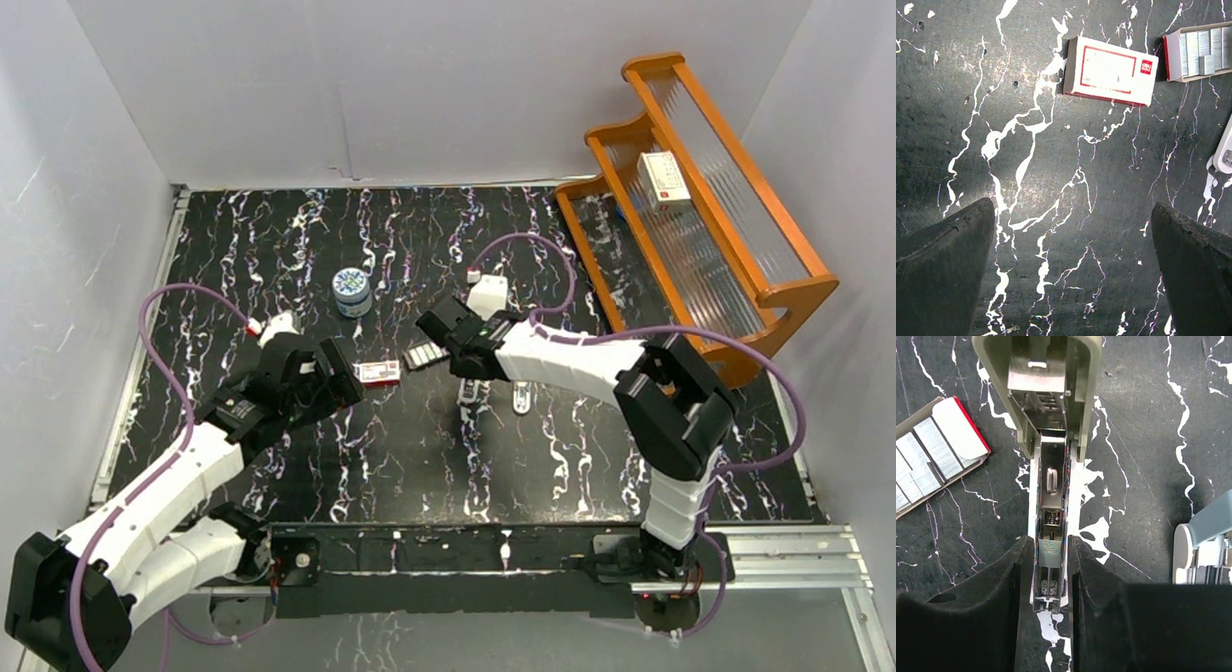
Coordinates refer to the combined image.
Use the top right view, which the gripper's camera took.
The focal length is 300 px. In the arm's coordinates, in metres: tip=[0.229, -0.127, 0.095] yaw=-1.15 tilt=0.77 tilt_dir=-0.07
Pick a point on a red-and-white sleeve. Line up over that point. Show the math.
Red-and-white sleeve: pixel (1109, 70)
Going straight down, the gripper lands at: (1025, 172)
Error right in the picture ≈ 0.059 m
Error up in the picture ≈ 0.073 m
Picture right, in the arm's axes = (cos(yaw), sin(yaw)) = (cos(-1.15), sin(-1.15)) = (0.408, -0.913)
Picture up, in the arm's axes = (-sin(yaw), cos(yaw)) = (0.913, 0.408)
Move = error right · picture right + error up · picture up = 0.059 · (0.408, -0.913) + 0.073 · (0.913, 0.408) = (0.091, -0.024) m
Target = tip + move = (0.229, -0.127) + (0.091, -0.024) = (0.320, -0.151) m
Distance to move = √(0.091² + (-0.024)²) = 0.094 m
Lined up to begin with (within 0.02 m)? 0.094 ≥ 0.02, so no
